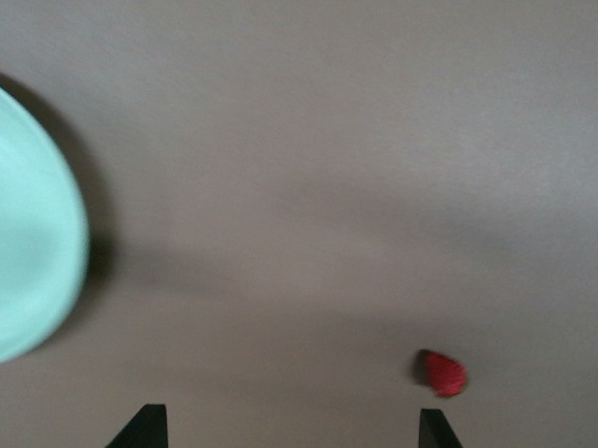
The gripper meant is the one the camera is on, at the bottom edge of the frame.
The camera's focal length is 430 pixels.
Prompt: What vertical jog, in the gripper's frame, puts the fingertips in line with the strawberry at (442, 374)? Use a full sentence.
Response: The gripper's vertical error to the strawberry at (442, 374), expressed in its own frame, is 3 centimetres down.

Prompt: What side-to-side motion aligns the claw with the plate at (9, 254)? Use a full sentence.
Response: Taken left-right from the claw, the plate at (9, 254) is located 19 centimetres left.

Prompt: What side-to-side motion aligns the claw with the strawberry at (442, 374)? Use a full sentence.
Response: Taken left-right from the claw, the strawberry at (442, 374) is located 11 centimetres right.

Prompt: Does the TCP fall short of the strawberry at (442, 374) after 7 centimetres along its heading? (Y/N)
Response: Y

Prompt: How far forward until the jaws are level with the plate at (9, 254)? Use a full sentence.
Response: The forward distance from the fingertips along the approach axis to the plate at (9, 254) is 12 centimetres.

